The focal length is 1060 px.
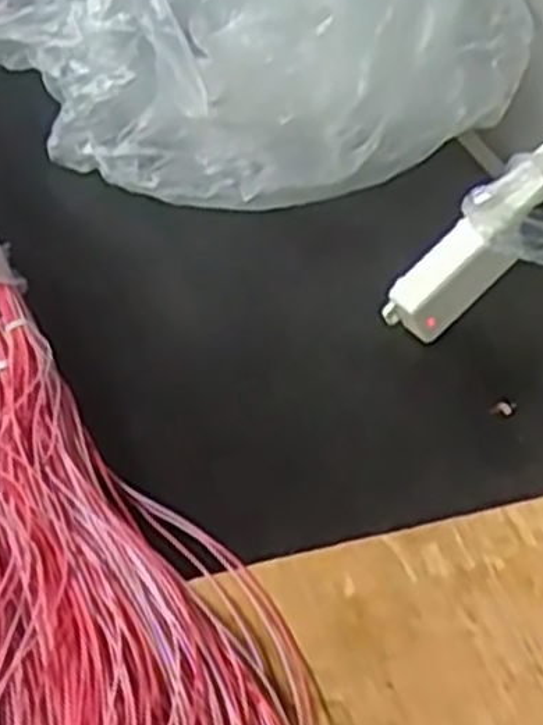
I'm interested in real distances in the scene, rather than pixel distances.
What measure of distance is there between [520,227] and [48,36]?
1.340 feet

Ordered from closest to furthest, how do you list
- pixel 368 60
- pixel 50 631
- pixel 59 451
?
pixel 50 631, pixel 59 451, pixel 368 60

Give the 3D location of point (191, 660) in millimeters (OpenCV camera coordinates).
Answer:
(-34, 126, 451)

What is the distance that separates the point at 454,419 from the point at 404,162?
0.218 meters

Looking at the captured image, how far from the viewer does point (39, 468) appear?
567 millimetres

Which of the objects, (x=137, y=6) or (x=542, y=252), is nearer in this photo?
(x=542, y=252)

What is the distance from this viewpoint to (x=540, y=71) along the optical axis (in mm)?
876

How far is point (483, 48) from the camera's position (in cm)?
83.6

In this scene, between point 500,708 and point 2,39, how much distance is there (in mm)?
694

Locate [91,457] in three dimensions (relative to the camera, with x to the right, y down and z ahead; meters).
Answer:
(-0.102, 0.053, 0.603)

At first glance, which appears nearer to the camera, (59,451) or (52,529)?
(52,529)

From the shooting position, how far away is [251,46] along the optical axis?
0.799 m

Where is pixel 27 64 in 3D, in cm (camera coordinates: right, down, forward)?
(-20.6, -25.1, 89.8)

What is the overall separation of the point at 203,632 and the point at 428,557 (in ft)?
0.391

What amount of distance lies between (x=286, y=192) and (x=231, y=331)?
11.8 cm

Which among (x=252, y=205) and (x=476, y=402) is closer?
(x=476, y=402)

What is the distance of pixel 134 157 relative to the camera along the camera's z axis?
31.74 inches

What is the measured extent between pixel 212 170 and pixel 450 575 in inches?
15.83

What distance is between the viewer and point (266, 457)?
726mm

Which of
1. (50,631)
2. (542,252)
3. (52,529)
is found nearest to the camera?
(50,631)

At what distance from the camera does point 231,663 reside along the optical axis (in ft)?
1.515

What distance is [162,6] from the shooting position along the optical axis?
0.750 m

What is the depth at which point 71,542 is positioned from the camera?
0.512 metres
